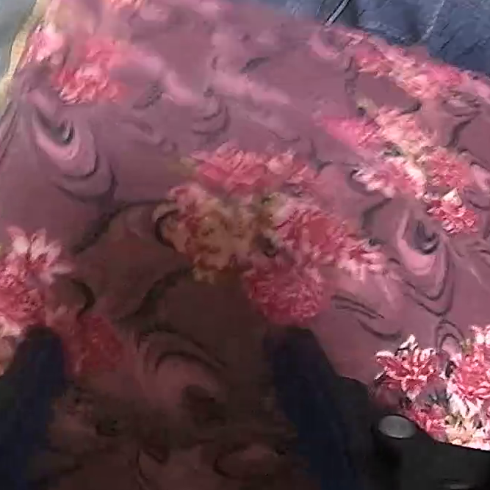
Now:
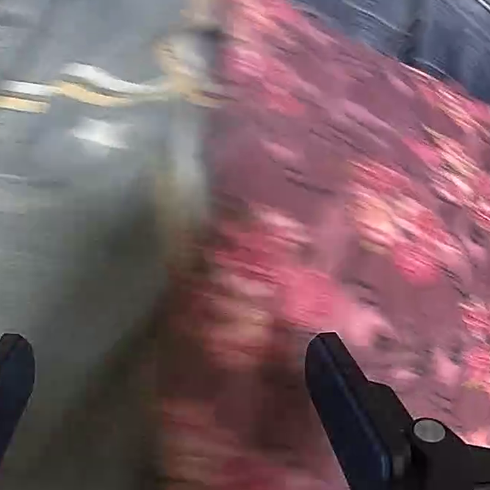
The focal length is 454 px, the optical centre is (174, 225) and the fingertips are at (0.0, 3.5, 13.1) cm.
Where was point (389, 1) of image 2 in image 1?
out of view
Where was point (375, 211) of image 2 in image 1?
[211, 220]
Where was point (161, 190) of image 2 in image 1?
out of view
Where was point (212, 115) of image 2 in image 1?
[3, 114]
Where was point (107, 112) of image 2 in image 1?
out of view
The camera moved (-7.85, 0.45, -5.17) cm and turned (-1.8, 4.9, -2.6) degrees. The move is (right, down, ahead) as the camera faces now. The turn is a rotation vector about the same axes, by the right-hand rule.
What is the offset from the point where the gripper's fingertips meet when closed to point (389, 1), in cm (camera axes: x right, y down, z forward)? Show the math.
Same point in image 1: out of view, so can't triangulate
Depth by eye ≈ 24.8 cm
Right of the camera ≈ 14.2 cm
Down from the camera ≈ -14.7 cm
Offset = (right, down, depth) - fingertips = (14.2, -14.7, 24.8) - (0.0, 3.5, 13.1) = (14.2, -18.2, 11.7) cm
Between the fingers? no
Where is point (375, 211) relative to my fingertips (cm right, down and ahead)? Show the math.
Same point in image 1: (211, 220)
Lens distortion: significant, but it mostly cancels in the depth
With the camera's turn undone = (211, 220) rotated by (1.8, -4.9, 2.6) degrees = (173, 207)
Disparity in x = 173 - 375 = -202 px
Pixels from centre = 173 - 174 = -1 px
Depth = (focal length × move right - pixels from centre × move ahead) / disparity = (454 × (-7.85) - (-1) × (-5.17)) / (-202) = (-3563.9 - 5.17) / (-202) = -3569.07 / (-202) = 17.7 cm
Right of the camera ≈ 8.4 cm
Down from the camera ≈ -0.6 cm
Offset = (right, down, depth) - fingertips = (8.4, -0.6, 17.7) - (0.0, 3.5, 13.1) = (8.4, -4.1, 4.6) cm
Between the fingers? no
